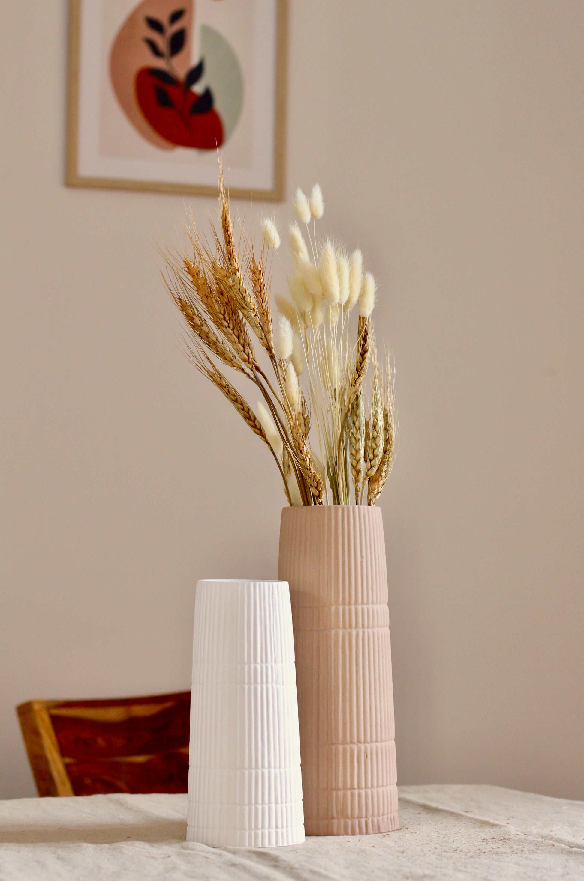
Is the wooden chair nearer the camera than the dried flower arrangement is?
No.
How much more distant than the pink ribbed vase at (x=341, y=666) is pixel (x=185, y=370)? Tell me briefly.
0.52 m farther.
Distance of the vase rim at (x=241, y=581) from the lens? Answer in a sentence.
I'd estimate 1.07 m.
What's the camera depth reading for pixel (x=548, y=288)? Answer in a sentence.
I'd say 1.74 m.
